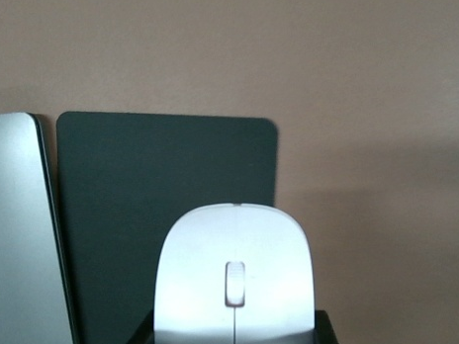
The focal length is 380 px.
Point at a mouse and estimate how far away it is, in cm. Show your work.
Position in the image: (234, 311)
Opposite edges: (153, 316), (314, 316)
Apparent size = 314 - 153 = 161 px
Actual size: about 5.7 cm
Distance = focal length * actual size / apparent size = 380 * 5.7 / 161 = 13.5 cm
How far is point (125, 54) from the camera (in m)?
0.267
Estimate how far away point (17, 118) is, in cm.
26.7
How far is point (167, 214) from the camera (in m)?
0.279
